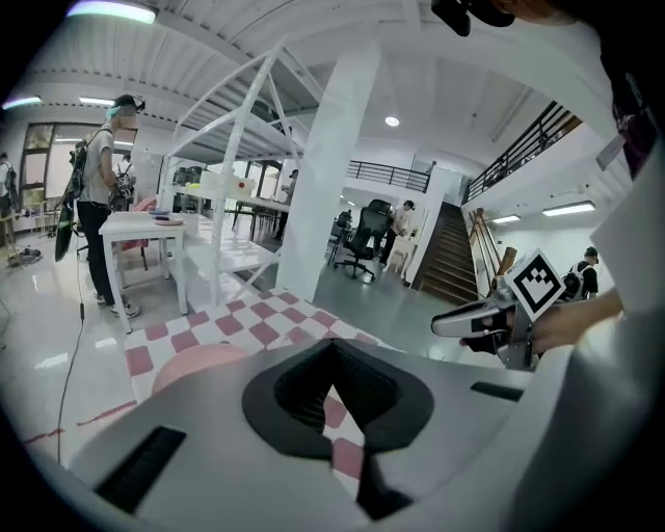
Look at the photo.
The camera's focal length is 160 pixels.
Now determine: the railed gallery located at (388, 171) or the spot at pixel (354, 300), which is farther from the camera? railed gallery located at (388, 171)
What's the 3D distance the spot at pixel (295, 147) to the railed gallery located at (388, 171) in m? 5.87
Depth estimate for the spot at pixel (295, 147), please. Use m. 0.84
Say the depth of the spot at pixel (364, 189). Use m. 5.80
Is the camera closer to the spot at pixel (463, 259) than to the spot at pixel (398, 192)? Yes
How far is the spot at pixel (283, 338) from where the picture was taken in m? 0.43
